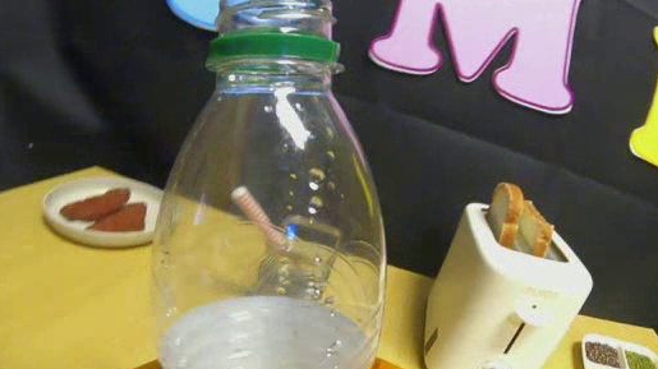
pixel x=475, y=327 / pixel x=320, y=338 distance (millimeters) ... 298
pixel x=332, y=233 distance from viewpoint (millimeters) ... 96
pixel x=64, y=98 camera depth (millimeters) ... 726
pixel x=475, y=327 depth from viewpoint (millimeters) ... 338
